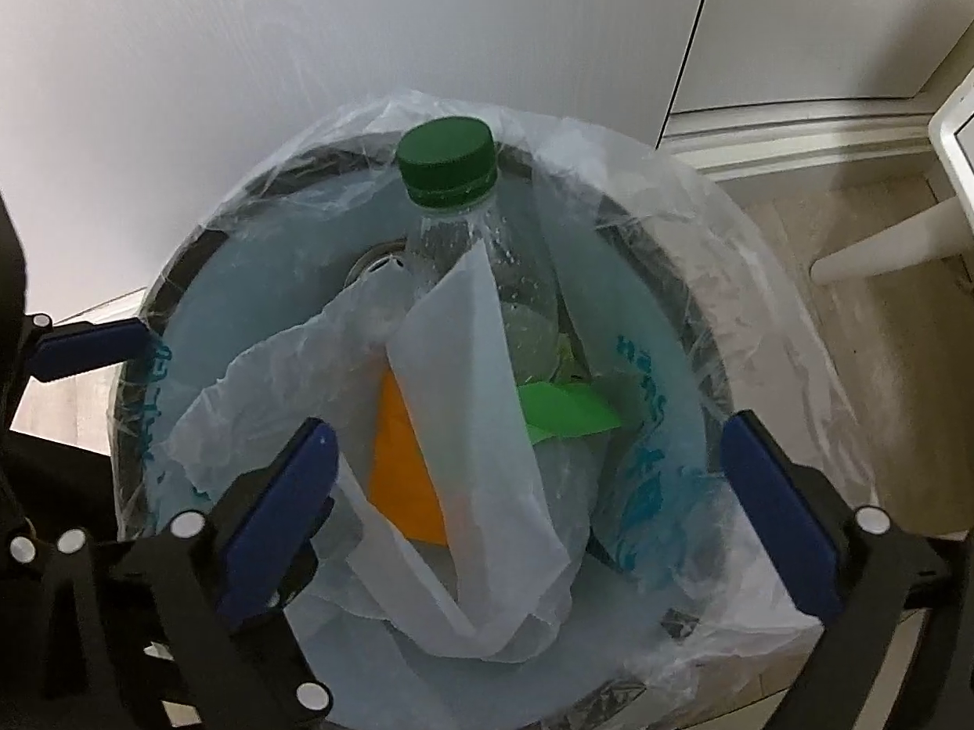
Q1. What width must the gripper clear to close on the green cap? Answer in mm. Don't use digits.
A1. twenty-nine millimetres

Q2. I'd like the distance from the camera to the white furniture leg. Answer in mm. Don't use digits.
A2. three hundred thirty-four millimetres

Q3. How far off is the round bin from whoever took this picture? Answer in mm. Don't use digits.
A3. one hundred forty-two millimetres

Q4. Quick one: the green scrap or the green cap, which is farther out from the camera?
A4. the green scrap

